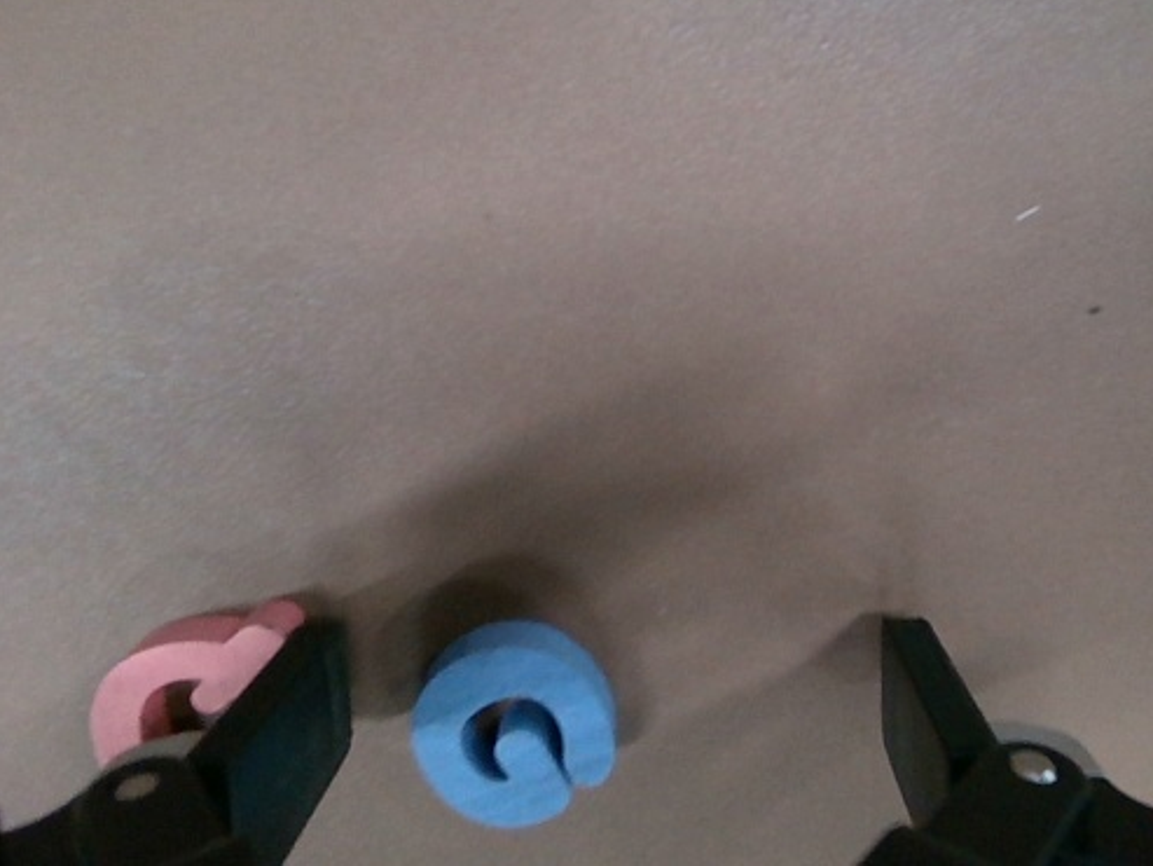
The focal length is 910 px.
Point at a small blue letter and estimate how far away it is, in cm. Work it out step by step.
Pixel: (511, 722)
Endpoints: (429, 785), (595, 663)
Apparent size = √((595 - 429)² + (785 - 663)²) = 206 px
True size ≈ 3.2 cm
Depth = focal length · true size / apparent size = 910 · 3.2 / 206 = 14.1 cm
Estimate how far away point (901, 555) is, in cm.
14.6
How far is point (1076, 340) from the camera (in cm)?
14.1
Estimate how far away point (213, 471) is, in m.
0.144
